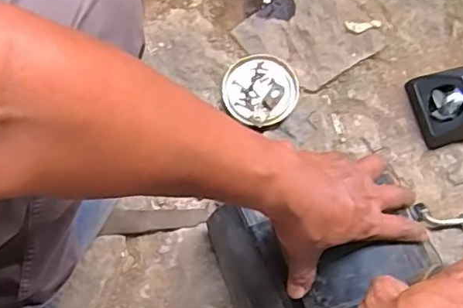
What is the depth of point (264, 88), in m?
0.79
